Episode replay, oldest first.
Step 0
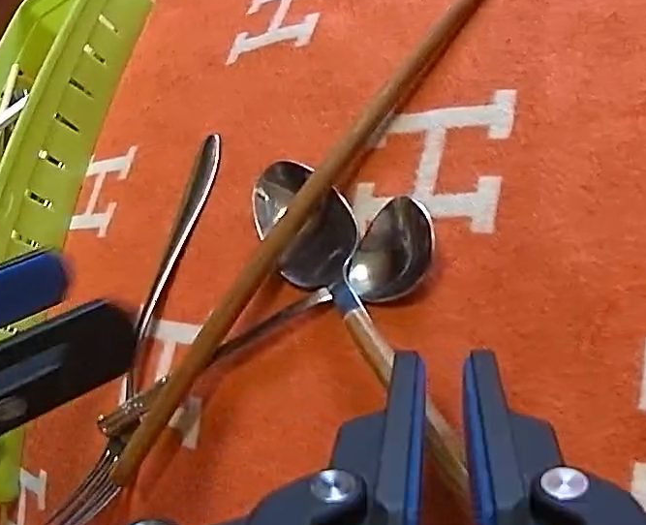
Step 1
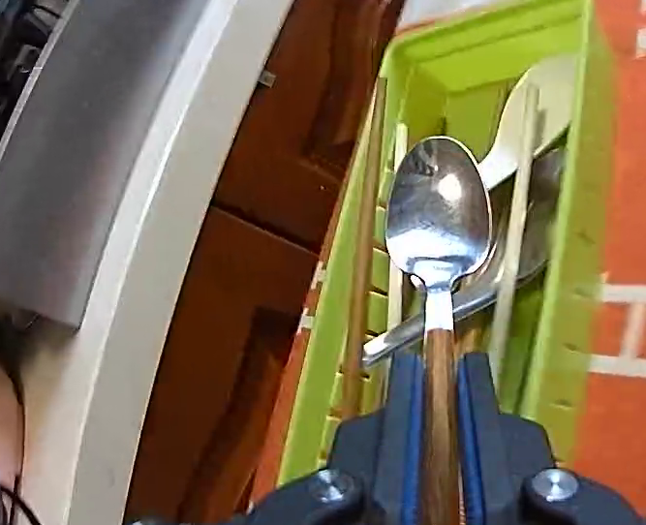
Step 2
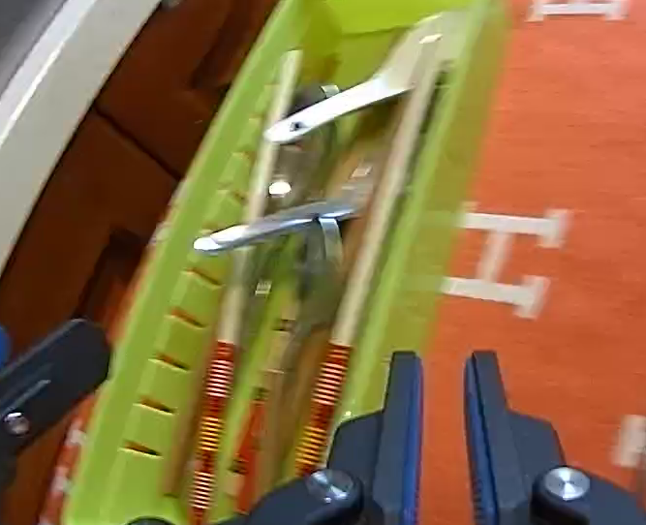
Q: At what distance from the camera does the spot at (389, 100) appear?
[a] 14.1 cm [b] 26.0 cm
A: b
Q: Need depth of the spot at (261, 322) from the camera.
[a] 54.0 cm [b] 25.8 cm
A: b
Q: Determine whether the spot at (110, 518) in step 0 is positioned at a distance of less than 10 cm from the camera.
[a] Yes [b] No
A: b
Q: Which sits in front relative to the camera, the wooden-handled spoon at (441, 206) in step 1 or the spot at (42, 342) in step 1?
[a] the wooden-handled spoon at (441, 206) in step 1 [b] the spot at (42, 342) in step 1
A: a
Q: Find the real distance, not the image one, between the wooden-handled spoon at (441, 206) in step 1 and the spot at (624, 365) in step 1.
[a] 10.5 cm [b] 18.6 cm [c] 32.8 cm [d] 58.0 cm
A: a
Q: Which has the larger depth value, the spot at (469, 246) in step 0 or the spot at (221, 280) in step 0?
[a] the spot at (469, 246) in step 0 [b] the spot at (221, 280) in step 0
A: b
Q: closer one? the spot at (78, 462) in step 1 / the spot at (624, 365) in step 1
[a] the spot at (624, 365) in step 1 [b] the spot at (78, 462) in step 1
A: a
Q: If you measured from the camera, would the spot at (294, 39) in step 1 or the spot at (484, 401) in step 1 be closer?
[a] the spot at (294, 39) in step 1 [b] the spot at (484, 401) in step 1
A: b
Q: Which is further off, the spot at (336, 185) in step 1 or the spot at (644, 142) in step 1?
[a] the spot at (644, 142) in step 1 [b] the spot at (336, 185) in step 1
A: b
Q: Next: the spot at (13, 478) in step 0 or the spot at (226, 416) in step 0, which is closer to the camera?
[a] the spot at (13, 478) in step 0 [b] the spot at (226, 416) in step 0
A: b
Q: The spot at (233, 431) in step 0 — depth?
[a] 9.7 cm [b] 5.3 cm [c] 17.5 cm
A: c
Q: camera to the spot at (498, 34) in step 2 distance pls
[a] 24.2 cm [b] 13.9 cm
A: a
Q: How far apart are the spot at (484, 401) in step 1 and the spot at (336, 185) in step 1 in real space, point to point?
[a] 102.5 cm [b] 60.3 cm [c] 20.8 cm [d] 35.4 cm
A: d
